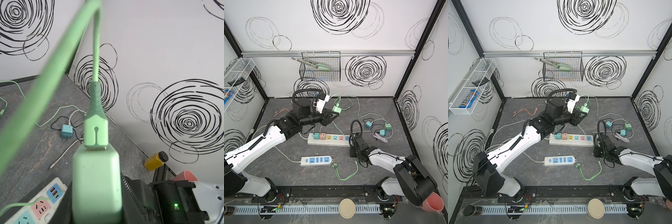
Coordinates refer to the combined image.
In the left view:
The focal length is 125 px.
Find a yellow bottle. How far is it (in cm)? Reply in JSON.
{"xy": [155, 162], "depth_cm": 55.3}
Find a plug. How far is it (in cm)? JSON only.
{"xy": [96, 180], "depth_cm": 6.4}
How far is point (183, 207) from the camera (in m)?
0.226
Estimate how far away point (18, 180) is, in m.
0.344
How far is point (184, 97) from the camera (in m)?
0.518
